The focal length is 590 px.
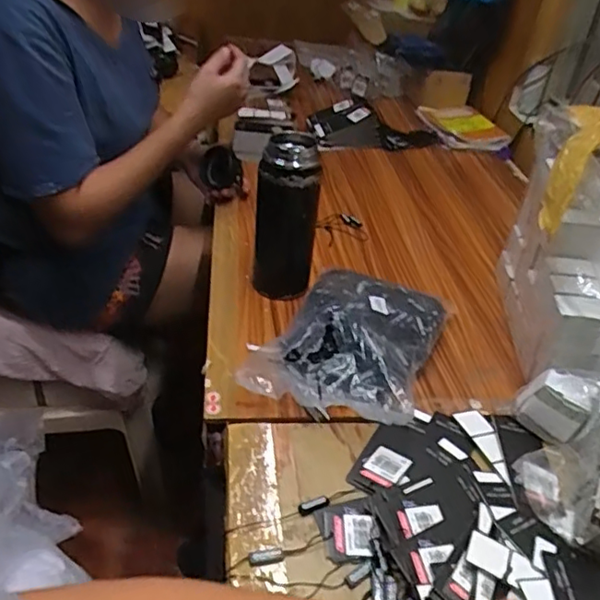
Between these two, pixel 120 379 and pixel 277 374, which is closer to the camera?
pixel 277 374

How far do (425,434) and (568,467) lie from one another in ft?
0.43

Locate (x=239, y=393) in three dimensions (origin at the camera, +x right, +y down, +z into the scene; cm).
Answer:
(-6.4, 9.8, 62.5)

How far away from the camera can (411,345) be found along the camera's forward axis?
2.212 feet

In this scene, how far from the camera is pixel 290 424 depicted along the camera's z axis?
1.918 ft

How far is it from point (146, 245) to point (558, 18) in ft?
3.05

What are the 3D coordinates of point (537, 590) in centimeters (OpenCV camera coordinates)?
(18.1, 22.1, 45.2)

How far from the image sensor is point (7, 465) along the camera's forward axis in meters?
0.92

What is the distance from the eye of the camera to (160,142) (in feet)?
2.68

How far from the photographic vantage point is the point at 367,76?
1.45 metres

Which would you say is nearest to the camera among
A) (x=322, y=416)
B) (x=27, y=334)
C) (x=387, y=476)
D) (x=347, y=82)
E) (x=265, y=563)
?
(x=265, y=563)

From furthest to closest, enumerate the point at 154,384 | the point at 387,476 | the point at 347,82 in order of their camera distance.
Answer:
1. the point at 347,82
2. the point at 154,384
3. the point at 387,476

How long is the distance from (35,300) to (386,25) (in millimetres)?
1114

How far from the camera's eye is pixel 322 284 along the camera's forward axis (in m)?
0.76

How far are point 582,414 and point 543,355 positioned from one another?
0.08 metres

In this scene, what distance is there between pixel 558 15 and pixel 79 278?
1.05 meters

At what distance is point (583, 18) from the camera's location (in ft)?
3.71

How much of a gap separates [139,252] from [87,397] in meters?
0.34

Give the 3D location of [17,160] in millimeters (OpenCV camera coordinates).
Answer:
(-377, -186, 786)

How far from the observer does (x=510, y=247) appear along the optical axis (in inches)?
31.65

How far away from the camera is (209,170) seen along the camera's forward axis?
0.96 metres

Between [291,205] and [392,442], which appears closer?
[392,442]
